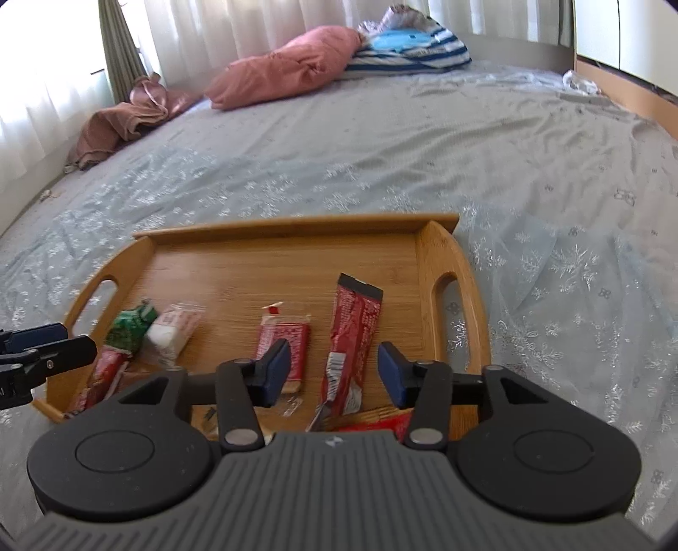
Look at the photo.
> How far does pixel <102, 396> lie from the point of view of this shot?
18.8 cm
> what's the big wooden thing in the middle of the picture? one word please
tray
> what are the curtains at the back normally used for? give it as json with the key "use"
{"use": "covering windows"}
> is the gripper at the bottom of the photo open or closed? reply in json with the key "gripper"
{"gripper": "open"}
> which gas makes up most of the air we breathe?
nitrogen
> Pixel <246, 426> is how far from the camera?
6.0 cm
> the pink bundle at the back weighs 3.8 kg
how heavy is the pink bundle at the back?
3.8 kg
